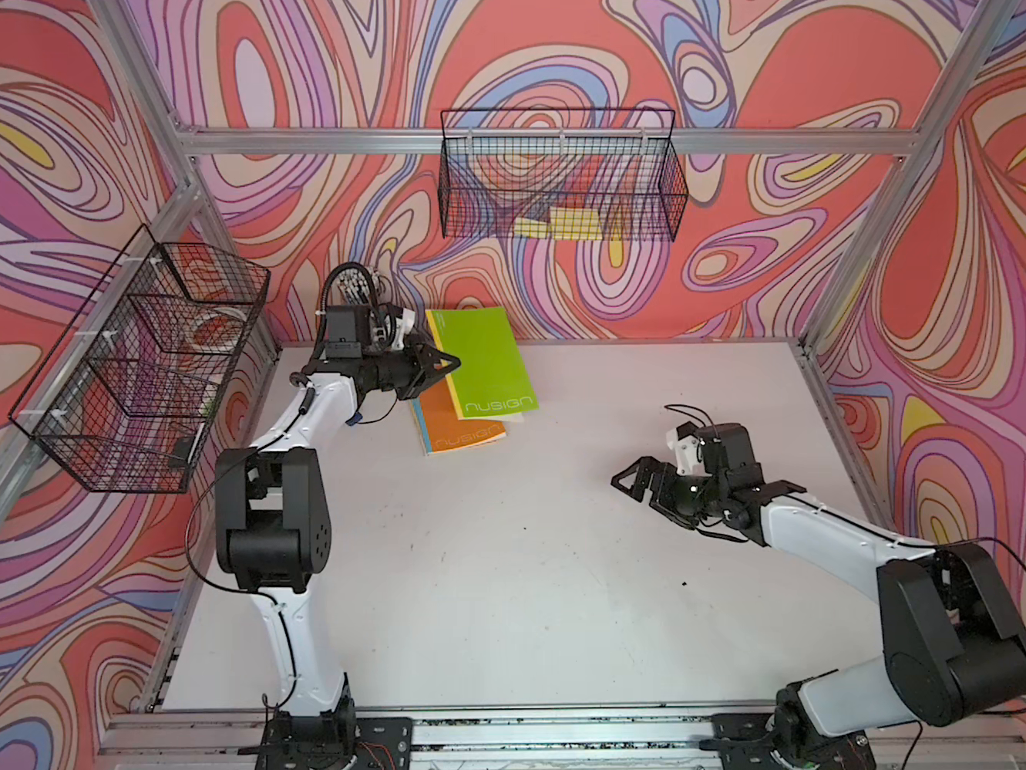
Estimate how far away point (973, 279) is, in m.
0.82
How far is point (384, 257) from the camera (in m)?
1.10
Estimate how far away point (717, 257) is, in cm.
111.0
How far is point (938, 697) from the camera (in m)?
0.44
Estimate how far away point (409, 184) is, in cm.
98.8
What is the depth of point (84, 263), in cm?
72.6
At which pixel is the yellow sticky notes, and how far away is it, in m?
(582, 224), 0.838 m
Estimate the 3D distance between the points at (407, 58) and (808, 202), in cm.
72.5
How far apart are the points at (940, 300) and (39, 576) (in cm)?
129.5
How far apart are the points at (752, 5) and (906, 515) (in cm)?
84.6
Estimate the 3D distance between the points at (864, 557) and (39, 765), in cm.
92.2
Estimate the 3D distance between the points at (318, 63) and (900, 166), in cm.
94.2
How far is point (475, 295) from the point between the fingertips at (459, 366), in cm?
29.4
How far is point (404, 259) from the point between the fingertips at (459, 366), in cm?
30.5
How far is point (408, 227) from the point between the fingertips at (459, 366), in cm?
31.6
